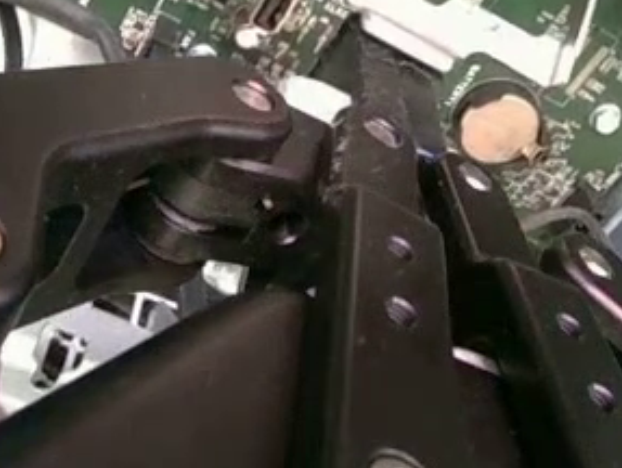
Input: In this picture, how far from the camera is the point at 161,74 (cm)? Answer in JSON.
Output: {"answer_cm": 10.8}
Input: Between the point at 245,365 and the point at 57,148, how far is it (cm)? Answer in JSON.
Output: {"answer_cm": 2.9}
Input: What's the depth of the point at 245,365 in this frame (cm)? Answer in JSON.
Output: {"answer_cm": 7.8}
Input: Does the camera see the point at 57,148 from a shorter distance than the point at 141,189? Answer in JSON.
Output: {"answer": true}
